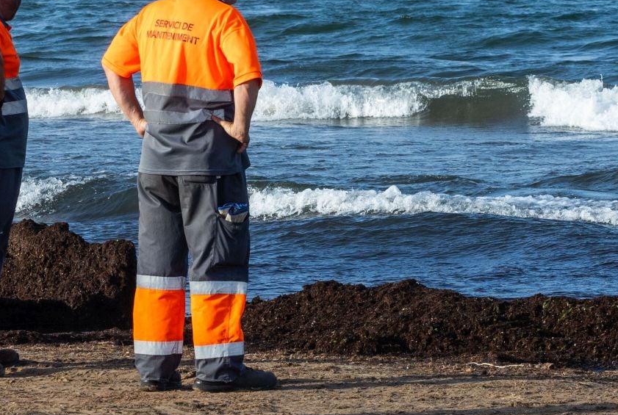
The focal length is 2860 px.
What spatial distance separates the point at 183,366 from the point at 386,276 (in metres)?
5.93

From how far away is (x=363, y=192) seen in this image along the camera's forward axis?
23350mm

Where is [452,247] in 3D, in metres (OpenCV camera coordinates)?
(1.01, 0.28, 20.25)

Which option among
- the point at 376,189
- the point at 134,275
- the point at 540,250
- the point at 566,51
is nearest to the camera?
the point at 134,275

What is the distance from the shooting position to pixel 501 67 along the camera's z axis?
4243 cm

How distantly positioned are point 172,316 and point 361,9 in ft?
157

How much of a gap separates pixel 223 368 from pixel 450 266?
766 centimetres

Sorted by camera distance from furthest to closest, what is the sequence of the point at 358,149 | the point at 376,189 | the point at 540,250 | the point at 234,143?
the point at 358,149, the point at 376,189, the point at 540,250, the point at 234,143

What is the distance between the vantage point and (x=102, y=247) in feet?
53.6

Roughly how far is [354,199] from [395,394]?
1109 cm

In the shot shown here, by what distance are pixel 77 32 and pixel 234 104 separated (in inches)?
1678

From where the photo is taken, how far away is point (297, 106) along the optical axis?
1462 inches

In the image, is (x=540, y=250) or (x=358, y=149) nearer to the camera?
(x=540, y=250)

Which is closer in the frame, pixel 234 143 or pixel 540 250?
pixel 234 143

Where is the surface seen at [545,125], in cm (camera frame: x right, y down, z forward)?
(288, -100, 3477)

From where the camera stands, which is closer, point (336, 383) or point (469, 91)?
point (336, 383)

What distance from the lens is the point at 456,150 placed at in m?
30.2

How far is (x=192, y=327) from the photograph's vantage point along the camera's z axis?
12.9 m

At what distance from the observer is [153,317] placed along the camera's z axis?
38.5ft

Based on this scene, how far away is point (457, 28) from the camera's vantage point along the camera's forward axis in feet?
173

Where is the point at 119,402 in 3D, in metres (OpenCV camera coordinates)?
(-0.76, 0.78, 11.46)

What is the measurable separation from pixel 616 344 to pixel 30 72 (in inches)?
1226

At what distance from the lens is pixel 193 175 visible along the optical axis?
11.5 meters
